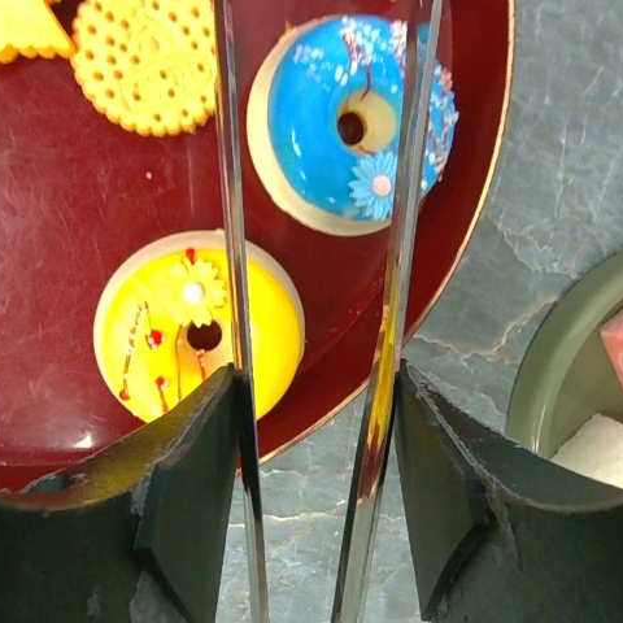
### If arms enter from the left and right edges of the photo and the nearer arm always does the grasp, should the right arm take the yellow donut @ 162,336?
No.

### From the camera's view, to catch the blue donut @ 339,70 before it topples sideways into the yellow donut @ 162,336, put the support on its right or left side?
Left.

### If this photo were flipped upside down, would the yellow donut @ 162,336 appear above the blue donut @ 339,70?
Yes.

